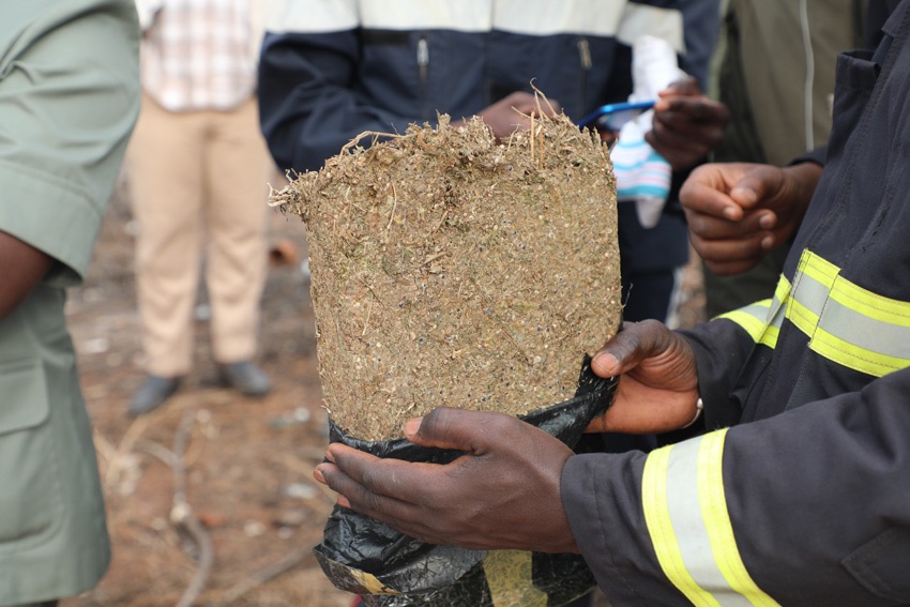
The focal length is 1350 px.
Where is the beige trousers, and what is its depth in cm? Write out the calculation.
Position in the image: (198, 226)
Endpoints: (187, 372), (200, 112)
Size in pixels = √((200 - 187)² + (372 - 112)²) = 260 px
Physical size ≈ 84.0 cm
Distance = focal length · physical size / size in pixels = 1350 · 84.0 / 260 = 436.2 cm
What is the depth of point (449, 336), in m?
1.962
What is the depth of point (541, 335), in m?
2.009
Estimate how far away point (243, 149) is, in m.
4.296
